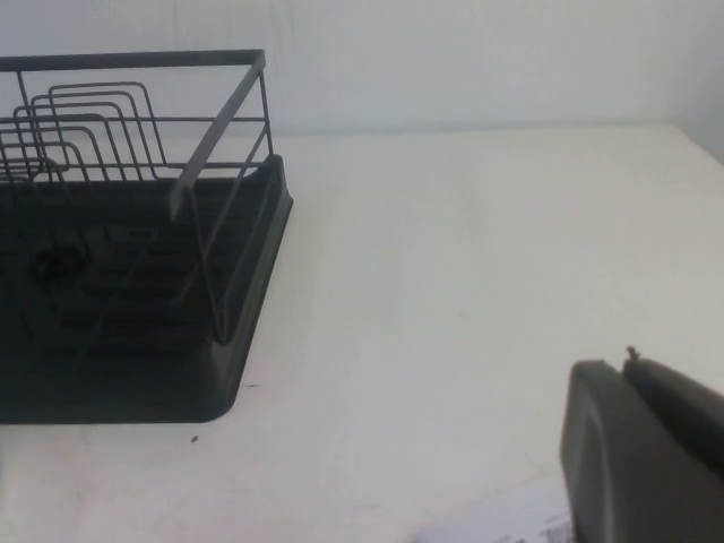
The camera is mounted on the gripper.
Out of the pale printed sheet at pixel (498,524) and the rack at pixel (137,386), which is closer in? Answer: The pale printed sheet.
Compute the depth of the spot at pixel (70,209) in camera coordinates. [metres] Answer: 0.331 metres.
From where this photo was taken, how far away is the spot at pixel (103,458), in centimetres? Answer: 35.0 centimetres.
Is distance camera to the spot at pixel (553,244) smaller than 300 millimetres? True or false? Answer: False.
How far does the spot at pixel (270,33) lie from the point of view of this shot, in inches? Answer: 27.0 inches.
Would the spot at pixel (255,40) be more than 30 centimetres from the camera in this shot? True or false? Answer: True.
